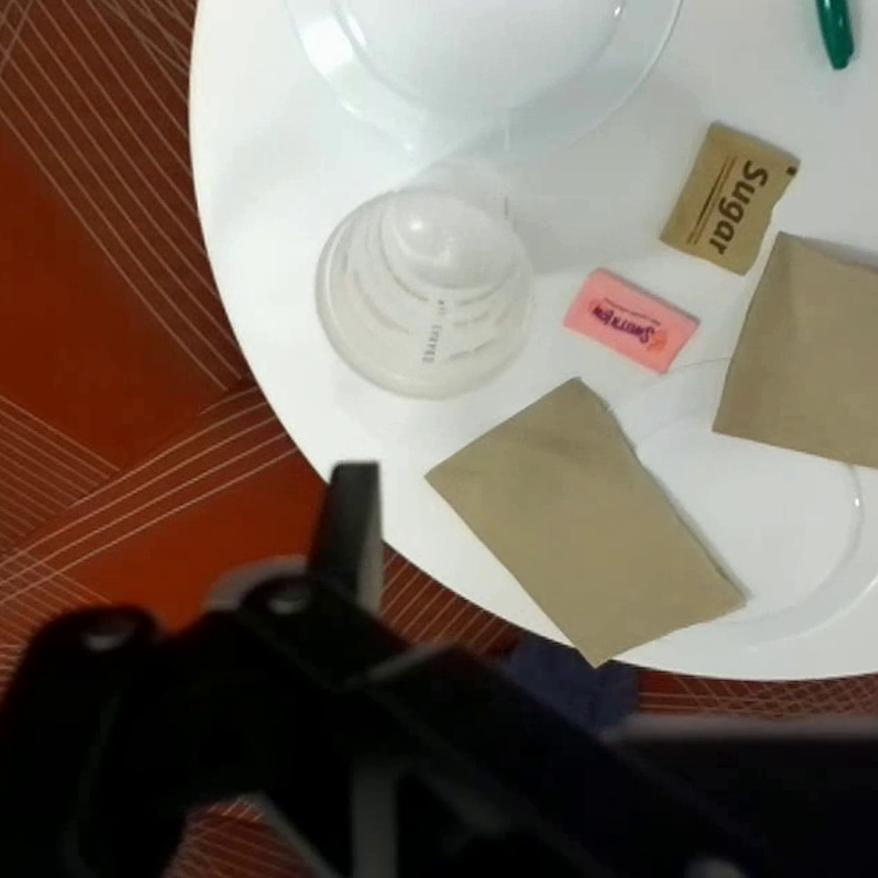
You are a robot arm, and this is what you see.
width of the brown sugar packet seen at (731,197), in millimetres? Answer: Something like 45 millimetres.
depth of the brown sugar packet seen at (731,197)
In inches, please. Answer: Somewhere near 19.4 inches.
